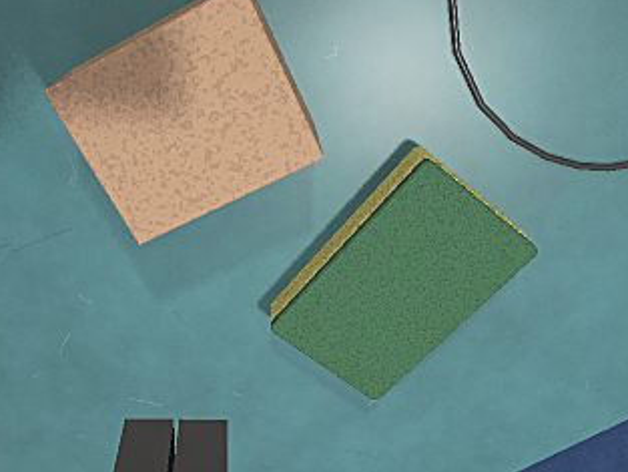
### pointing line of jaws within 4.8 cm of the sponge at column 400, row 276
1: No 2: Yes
1

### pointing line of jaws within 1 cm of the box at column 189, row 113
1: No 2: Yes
1

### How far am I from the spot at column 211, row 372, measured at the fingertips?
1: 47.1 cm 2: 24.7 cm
2

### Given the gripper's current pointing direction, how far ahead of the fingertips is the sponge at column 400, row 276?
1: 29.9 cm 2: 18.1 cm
2

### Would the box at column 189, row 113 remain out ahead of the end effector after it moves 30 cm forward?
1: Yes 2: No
2

